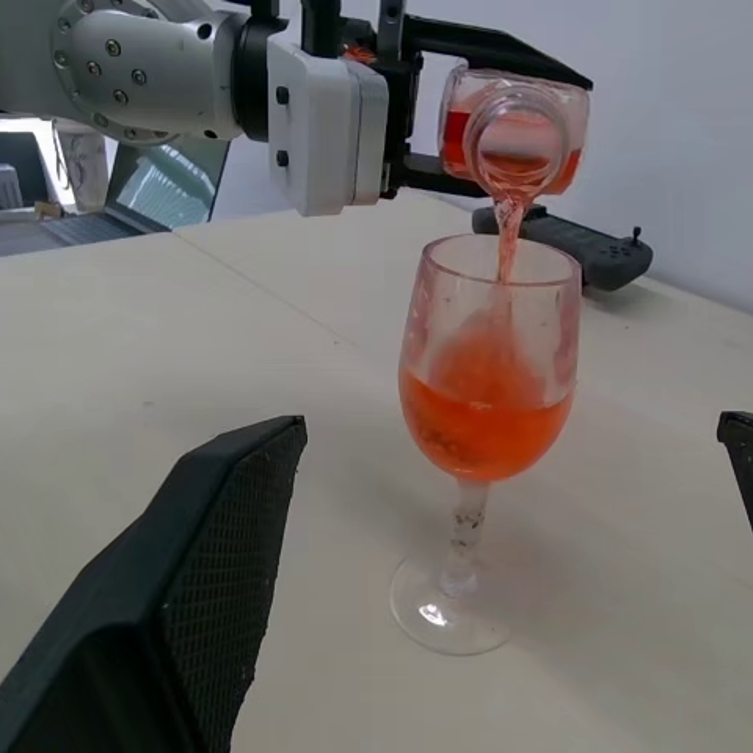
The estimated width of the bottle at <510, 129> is 2.1 inches.
